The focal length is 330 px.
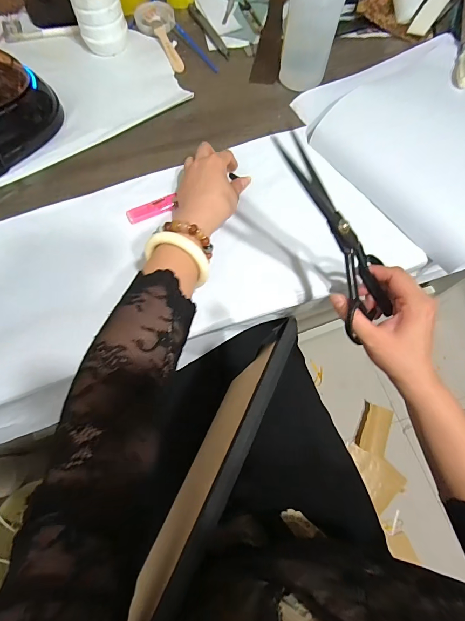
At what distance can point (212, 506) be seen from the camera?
0.718 feet

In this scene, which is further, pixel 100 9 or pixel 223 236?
pixel 100 9

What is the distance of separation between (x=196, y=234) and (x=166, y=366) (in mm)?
148

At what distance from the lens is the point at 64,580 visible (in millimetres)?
184

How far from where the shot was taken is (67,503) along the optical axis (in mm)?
211

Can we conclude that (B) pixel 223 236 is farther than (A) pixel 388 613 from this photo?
Yes

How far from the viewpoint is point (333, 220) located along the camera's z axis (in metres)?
0.340

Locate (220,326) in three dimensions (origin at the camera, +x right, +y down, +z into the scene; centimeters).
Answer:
(-1.6, 2.1, 41.3)

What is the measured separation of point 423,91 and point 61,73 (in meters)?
0.594

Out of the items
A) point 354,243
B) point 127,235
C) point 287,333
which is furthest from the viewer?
point 127,235

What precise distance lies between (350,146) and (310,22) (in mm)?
175

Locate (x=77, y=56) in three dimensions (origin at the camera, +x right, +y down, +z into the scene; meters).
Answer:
(-0.270, -0.441, 0.583)

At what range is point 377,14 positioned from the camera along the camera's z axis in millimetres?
627

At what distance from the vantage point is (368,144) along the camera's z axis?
0.546m

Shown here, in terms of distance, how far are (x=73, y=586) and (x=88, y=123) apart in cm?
59.6

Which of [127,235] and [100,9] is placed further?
[100,9]

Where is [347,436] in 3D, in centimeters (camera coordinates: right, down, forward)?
(36.4, 40.4, 105.9)

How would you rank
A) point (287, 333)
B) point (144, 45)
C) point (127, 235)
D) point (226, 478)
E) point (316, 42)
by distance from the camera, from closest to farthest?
point (226, 478) < point (287, 333) < point (127, 235) < point (316, 42) < point (144, 45)

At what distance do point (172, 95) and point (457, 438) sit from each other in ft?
2.070

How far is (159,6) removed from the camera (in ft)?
2.007

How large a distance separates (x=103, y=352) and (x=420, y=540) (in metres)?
1.114

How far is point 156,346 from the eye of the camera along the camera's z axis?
295 mm

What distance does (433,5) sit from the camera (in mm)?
624
